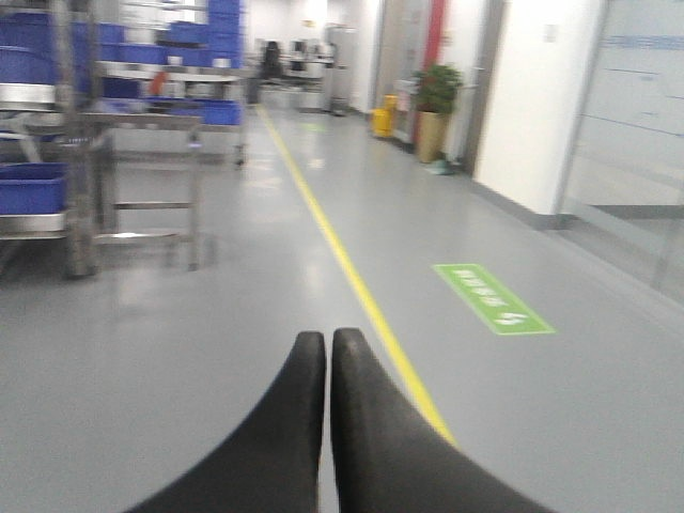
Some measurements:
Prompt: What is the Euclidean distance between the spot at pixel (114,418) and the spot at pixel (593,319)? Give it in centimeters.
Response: Approximately 200.7 centimeters.

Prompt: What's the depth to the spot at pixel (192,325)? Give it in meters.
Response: 2.140 meters from the camera.

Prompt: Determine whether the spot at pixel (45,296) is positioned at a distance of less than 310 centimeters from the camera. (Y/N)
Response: Y

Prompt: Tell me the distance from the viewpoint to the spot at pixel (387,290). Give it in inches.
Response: 100.4 inches from the camera.

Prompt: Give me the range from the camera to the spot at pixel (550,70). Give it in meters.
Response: Close to 3.488 meters.

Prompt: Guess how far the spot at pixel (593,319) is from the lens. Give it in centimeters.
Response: Looks like 240.4 centimeters.

